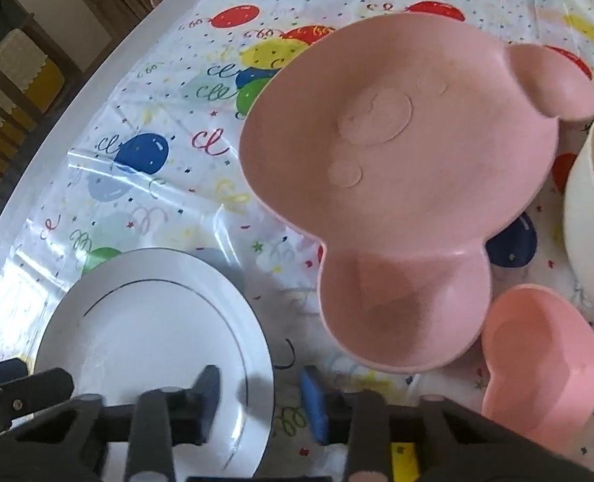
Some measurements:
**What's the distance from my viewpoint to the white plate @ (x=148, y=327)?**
around 7.5 in

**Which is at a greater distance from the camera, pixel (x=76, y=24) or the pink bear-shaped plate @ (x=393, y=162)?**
pixel (x=76, y=24)

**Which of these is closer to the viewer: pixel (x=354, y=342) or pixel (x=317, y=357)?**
pixel (x=354, y=342)

